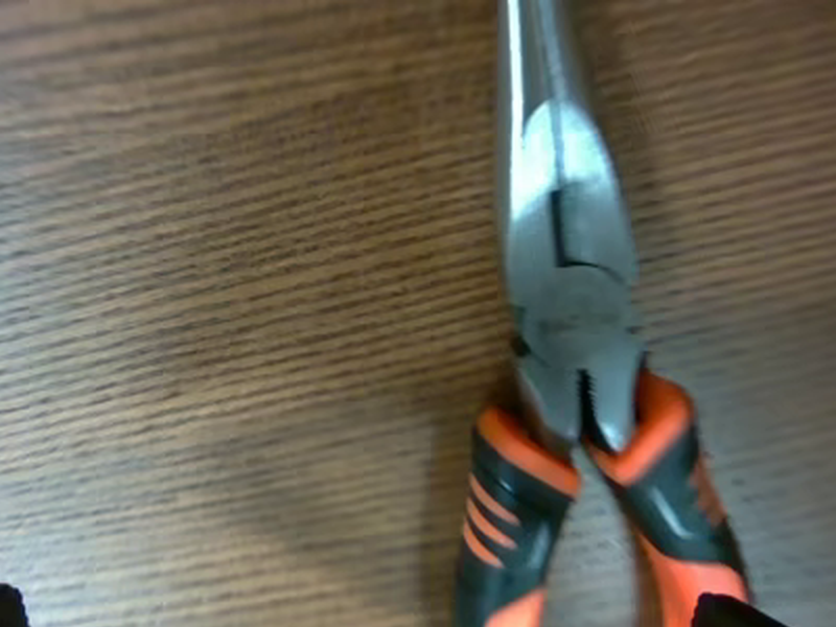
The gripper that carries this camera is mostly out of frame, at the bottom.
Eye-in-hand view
Must the end effector translate rightward to align with the orange pliers at [602, 416]?
1. No
2. Yes
2. Yes

Using the camera on the wrist, should the hand be nudged up or down to point right at the orange pliers at [602, 416]?
1. down
2. up
2. up

What's the remaining forward stroke to the orange pliers at [602, 416]?
2.4 cm

